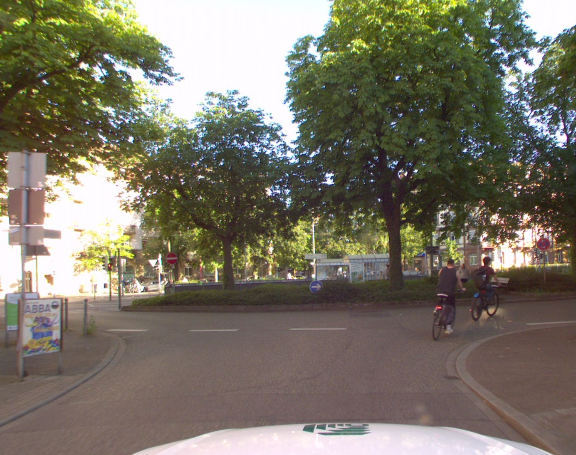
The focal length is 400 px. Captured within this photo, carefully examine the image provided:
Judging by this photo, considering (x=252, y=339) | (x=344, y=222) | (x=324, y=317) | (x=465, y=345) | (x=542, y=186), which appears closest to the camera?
(x=465, y=345)

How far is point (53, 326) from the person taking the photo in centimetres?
703

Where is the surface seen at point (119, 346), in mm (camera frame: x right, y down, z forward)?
(-3940, 2818, 9800)

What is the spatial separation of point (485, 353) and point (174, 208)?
17.4 meters

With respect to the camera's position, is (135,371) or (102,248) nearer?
(135,371)

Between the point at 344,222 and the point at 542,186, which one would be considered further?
the point at 344,222

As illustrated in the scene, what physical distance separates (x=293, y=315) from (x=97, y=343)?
652 cm

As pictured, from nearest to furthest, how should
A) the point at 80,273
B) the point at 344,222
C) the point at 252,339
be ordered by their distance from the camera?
1. the point at 252,339
2. the point at 344,222
3. the point at 80,273

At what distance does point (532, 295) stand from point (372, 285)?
23.4 feet

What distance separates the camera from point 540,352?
20.5ft

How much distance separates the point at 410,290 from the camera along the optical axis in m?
17.1

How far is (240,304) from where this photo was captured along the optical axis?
61.4 ft

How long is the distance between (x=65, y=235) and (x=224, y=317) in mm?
43352

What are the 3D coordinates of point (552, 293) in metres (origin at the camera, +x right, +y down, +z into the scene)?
(11.65, 2.85, 16.43)

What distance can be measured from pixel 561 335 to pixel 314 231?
1832 inches

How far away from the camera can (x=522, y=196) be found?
913 inches

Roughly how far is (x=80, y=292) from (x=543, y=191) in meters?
51.1

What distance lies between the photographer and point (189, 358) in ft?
25.0

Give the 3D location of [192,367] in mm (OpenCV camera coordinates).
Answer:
(-1590, 2337, 6812)

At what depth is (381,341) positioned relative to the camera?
8070 millimetres

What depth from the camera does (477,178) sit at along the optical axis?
73.4ft

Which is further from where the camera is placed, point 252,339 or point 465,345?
point 252,339

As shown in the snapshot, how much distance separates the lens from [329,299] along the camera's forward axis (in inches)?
684
